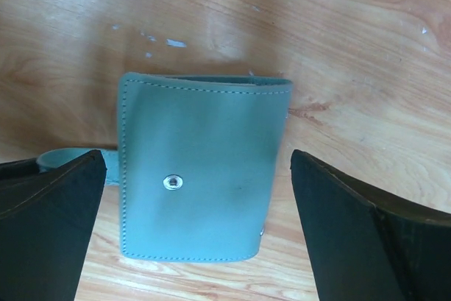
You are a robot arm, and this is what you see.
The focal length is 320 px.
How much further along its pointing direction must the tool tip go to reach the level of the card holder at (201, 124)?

0.6 cm in the pointing direction.

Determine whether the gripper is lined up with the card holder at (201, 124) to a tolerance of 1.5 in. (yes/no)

Yes

